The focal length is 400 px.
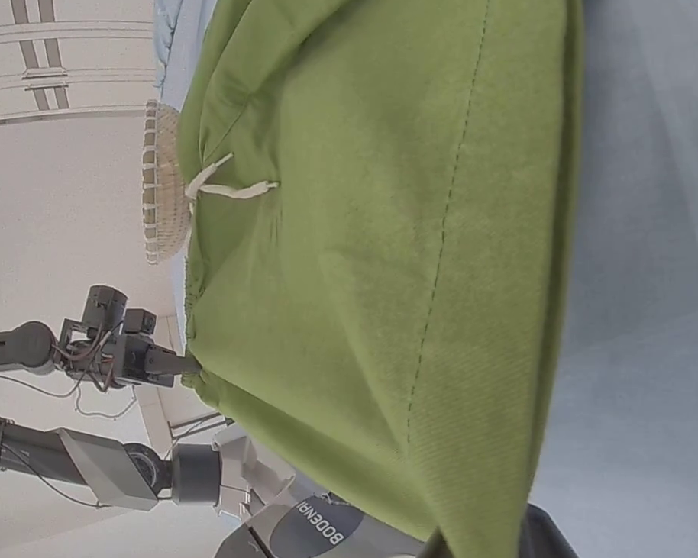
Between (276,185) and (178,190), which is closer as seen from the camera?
(276,185)

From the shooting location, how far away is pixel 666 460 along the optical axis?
7.7cm

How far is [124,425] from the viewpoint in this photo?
3083 millimetres

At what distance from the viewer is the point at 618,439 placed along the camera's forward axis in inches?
3.55

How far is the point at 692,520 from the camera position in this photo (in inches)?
2.73

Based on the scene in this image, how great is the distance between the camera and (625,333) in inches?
3.33

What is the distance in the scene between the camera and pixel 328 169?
180 millimetres

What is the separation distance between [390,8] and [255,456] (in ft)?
1.654

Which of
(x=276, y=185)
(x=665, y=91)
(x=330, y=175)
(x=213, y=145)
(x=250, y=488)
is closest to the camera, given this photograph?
(x=665, y=91)

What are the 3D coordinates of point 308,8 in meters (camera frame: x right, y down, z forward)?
(-0.027, -0.128, 0.176)

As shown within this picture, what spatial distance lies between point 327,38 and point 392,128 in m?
0.093

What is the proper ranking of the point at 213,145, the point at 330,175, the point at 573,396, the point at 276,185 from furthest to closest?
1. the point at 213,145
2. the point at 276,185
3. the point at 330,175
4. the point at 573,396

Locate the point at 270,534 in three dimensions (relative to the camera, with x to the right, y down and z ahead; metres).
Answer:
(-0.070, 0.189, 0.275)

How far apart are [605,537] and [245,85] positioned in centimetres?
30.4

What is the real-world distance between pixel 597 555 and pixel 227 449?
1.683 feet

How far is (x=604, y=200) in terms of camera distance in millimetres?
86

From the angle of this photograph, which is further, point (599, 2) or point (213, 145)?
point (213, 145)

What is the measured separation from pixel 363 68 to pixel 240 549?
0.325 meters

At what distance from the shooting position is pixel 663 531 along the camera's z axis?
0.254 feet

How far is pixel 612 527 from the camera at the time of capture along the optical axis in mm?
93

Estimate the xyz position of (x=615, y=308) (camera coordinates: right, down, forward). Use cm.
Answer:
(6.8, 0.7, 8.6)

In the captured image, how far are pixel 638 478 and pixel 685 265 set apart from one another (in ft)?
0.217
